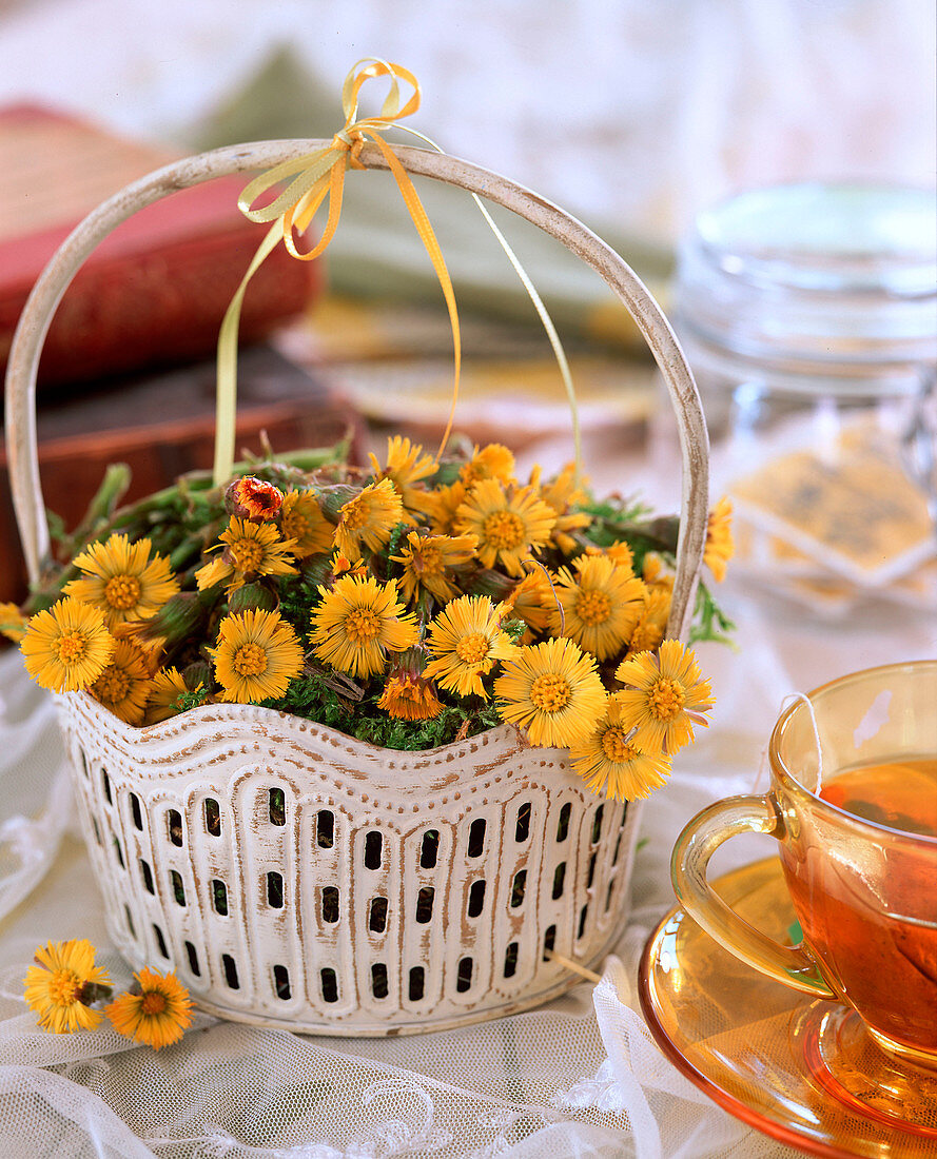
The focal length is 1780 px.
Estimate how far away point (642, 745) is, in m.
0.484
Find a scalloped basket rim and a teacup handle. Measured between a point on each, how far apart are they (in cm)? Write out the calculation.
Scalloped basket rim: at (307, 728), depth ≈ 47.8 cm
Teacup handle: at (717, 908), depth ≈ 47.7 cm
Difference across the image ≈ 12.0 cm
Depth difference = 47.8 - 47.7 = 0.1 cm
Total distance = sqrt(difference across the image^2 + depth difference^2) = sqrt(12.0^2 + 0.1^2) = 12.0 cm
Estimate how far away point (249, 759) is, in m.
0.487
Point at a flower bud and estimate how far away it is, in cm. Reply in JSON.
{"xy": [171, 621], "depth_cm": 50.5}
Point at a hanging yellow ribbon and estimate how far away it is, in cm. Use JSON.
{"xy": [304, 210], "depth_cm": 51.4}
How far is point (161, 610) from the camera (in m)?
0.505
